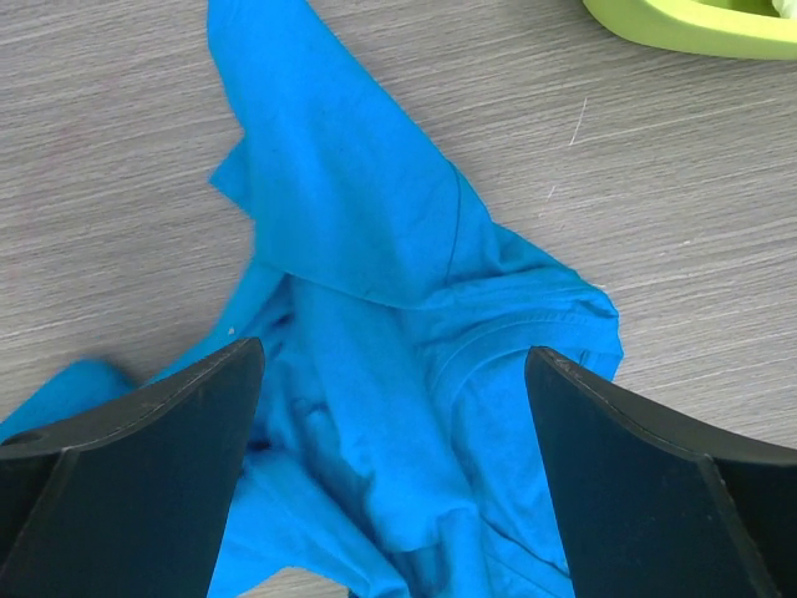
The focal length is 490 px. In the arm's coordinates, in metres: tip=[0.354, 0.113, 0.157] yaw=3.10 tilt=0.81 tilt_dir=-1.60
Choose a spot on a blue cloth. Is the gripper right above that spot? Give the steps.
Blue cloth: at (396, 310)
Going straight down, the gripper lands at: (396, 316)
Error right in the picture ≈ 0.000 m
Error up in the picture ≈ 0.003 m
Picture right, in the arm's axes = (cos(yaw), sin(yaw)) = (cos(3.10), sin(3.10)) = (-0.999, 0.042)
Picture up, in the arm's axes = (-sin(yaw), cos(yaw)) = (-0.042, -0.999)
Move = error right × picture right + error up × picture up = 0.000 × (-0.999, 0.042) + 0.003 × (-0.042, -0.999) = (0.000, -0.003) m
Target = tip + move = (0.354, 0.113) + (0.000, -0.003) = (0.354, 0.110) m
Length of the move = √(0.000² + (-0.003)²) = 0.003 m
Lined up (within 0.02 m)? 0.003 < 0.02, so yes
